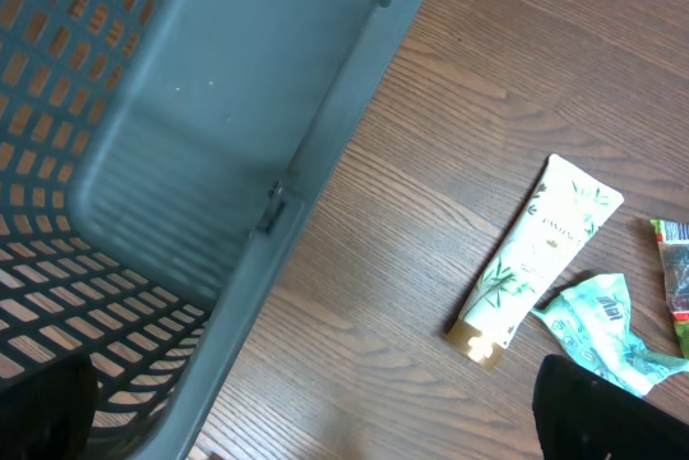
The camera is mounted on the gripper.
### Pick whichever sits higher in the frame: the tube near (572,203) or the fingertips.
In the frame, the tube near (572,203) appears higher than the fingertips.

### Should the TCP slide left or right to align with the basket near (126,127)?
I'd say left.

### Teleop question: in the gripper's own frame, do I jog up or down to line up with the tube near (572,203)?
It's down.

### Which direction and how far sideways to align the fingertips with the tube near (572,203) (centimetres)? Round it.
It comes to 25 centimetres right.

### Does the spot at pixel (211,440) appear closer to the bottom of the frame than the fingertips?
Yes.

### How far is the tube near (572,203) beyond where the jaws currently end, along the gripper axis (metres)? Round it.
0.29 metres more.

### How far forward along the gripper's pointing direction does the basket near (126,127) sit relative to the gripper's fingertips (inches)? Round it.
Around 16 inches forward.

